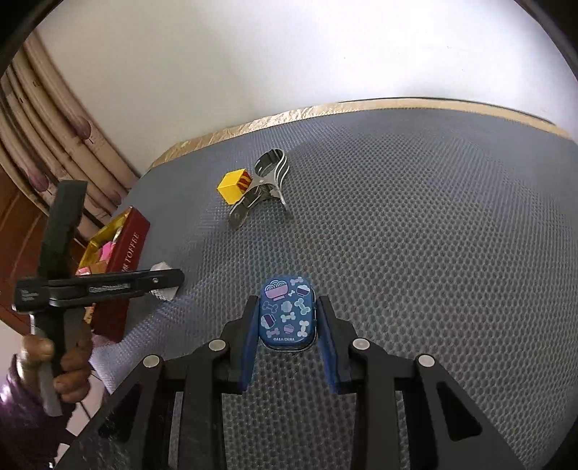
To push the white block at pixel (164, 294) off the farther of the photo's left and right edges, which side of it do I poke, right or left? Left.
To push the white block at pixel (164, 294) off the farther of the photo's left and right edges, which side of it do I poke, left or right? Left.
